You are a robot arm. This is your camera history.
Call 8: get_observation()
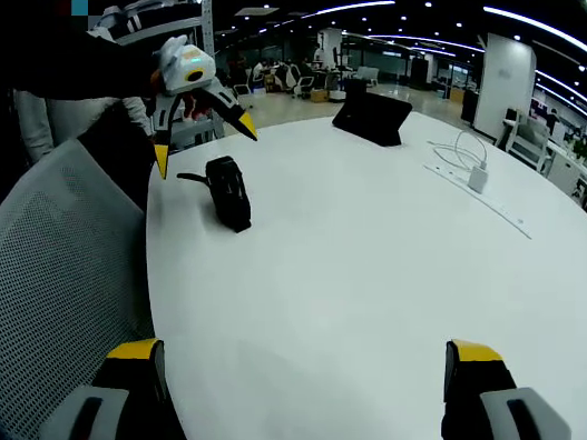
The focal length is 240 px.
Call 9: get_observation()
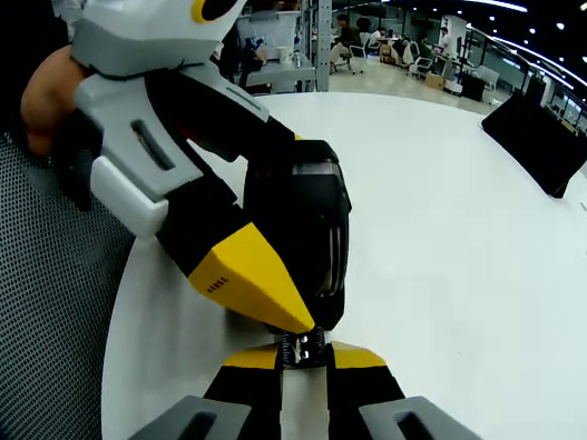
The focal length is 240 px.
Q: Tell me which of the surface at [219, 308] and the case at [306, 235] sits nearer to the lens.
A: The case at [306, 235]
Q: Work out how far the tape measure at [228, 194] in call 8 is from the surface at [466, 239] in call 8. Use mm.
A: 362 mm
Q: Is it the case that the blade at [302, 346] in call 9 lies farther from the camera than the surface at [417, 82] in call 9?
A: No
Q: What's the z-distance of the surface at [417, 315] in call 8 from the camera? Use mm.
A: 212 mm
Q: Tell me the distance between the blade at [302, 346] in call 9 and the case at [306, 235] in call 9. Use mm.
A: 61 mm
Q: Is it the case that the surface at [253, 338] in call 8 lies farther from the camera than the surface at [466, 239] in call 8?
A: No
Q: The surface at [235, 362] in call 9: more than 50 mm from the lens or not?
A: Yes
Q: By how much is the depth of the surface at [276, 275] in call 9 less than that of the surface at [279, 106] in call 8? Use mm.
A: 4027 mm
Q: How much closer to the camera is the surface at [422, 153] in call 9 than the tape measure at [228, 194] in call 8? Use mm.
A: 49 mm
